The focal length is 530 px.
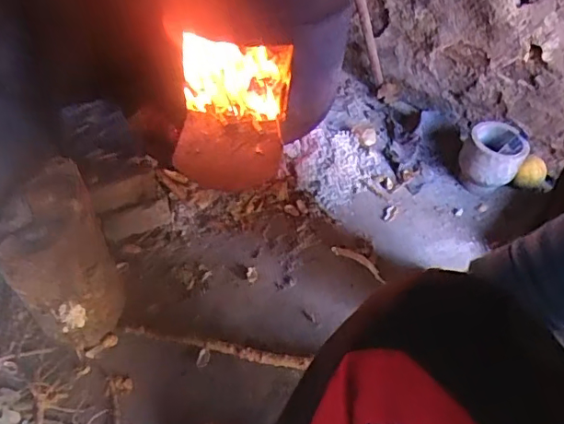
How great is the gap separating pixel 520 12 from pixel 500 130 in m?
0.20

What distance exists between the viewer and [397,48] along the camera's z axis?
1.10 metres

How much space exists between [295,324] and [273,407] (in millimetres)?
130

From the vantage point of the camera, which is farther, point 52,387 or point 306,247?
point 306,247

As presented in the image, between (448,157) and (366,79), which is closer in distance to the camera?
(448,157)

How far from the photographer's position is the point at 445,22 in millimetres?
1008

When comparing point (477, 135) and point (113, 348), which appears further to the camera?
point (477, 135)

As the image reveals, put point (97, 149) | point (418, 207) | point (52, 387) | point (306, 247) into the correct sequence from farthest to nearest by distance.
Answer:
point (418, 207), point (306, 247), point (97, 149), point (52, 387)

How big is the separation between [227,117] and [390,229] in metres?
0.36

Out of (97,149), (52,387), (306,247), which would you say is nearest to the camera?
(52,387)

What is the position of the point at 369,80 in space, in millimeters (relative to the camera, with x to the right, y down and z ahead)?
(197, -295, 1186)

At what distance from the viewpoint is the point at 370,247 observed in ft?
2.95

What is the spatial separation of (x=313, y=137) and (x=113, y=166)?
0.38 m

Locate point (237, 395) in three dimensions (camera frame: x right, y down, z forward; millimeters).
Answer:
(-61, 252, 722)

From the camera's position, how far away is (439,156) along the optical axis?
3.517 feet

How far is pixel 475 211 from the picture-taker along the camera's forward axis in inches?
39.00

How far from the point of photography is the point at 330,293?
840 millimetres

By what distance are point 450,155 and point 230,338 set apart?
59.9 cm

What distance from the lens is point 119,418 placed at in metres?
0.67

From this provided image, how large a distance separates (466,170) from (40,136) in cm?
76.8

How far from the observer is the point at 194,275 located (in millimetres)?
826

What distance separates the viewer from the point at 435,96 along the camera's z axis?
111.5cm

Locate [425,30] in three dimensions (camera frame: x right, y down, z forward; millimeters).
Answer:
(283, -357, 1043)
